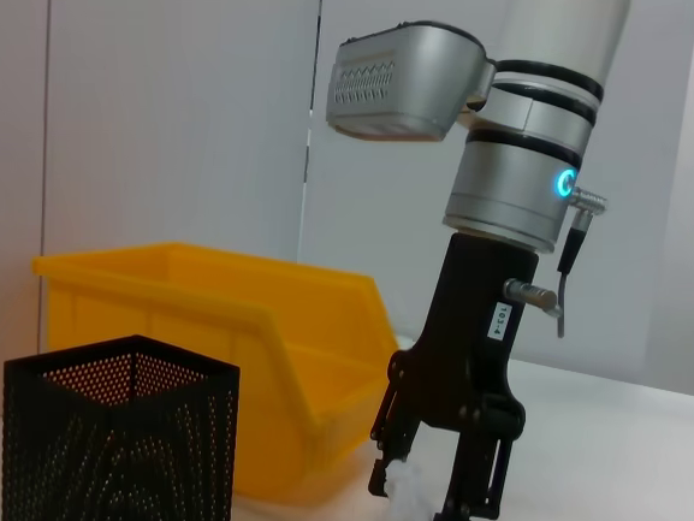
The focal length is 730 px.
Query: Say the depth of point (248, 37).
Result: It's about 71.7 centimeters away.
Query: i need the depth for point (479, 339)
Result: Roughly 33.4 centimeters from the viewpoint.
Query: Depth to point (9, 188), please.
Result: About 48.9 centimeters from the camera.
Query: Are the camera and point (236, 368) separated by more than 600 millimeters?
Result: no
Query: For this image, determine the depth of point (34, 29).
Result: 48.7 centimeters from the camera.
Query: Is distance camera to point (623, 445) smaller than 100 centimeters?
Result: yes
